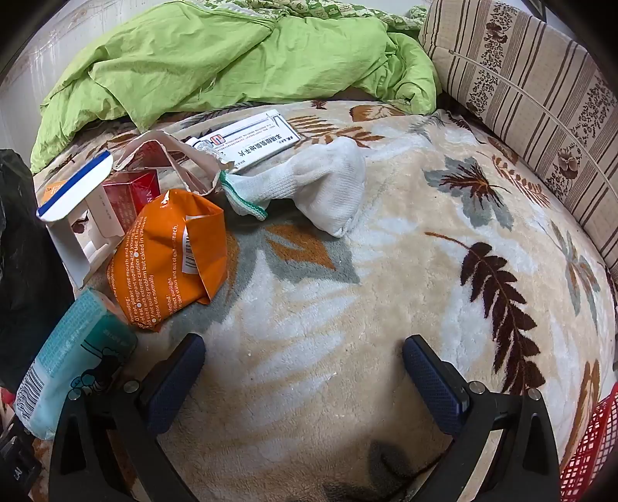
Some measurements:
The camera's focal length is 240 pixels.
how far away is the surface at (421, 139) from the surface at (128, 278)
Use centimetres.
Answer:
33.9
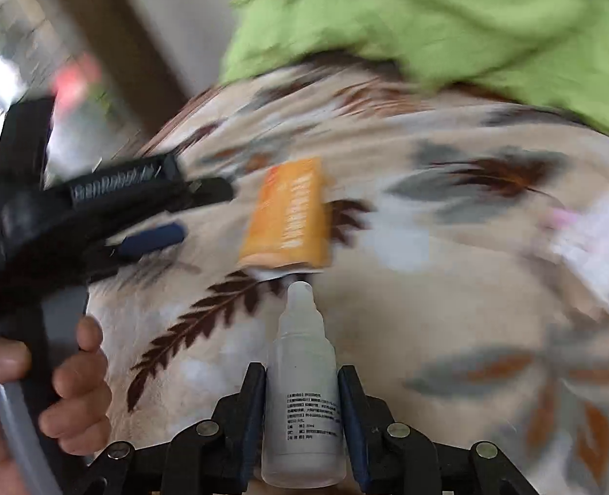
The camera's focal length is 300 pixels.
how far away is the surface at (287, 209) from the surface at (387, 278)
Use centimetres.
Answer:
8.4
